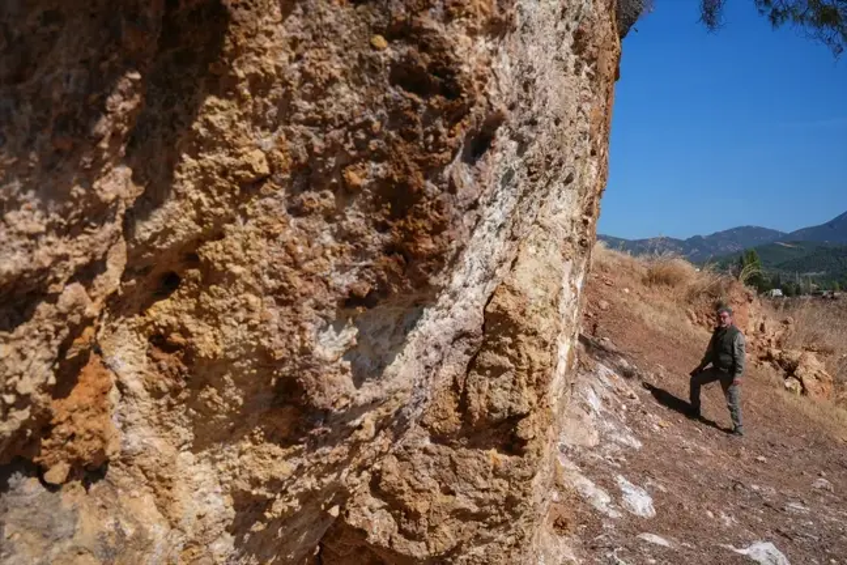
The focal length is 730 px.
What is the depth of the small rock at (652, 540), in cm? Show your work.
Opposite edges: (637, 535), (671, 545)
Real size ≈ 22.3 cm
Apparent size = √((671 - 637)² + (545 - 535)²) = 35 px
Depth = focal length × real size / apparent size = 730 × 22.3 / 35 = 465.1 cm
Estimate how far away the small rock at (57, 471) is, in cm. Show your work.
Opposite edges: (43, 473), (69, 473)
Real size ≈ 4.9 cm
Apparent size = 69 - 43 = 26 px
Depth = focal length × real size / apparent size = 730 × 4.9 / 26 = 137.6 cm
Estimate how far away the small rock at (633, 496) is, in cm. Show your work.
Opposite edges: (615, 477), (655, 514)
Real size ≈ 36.6 cm
Apparent size = √((655 - 615)² + (514 - 477)²) = 54 px
Depth = focal length × real size / apparent size = 730 × 36.6 / 54 = 494.8 cm
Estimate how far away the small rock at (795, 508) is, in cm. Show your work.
Opposite edges: (784, 507), (810, 509)
Real size ≈ 21.1 cm
Apparent size = √((810 - 784)² + (509 - 507)²) = 26 px
Depth = focal length × real size / apparent size = 730 × 21.1 / 26 = 592.4 cm
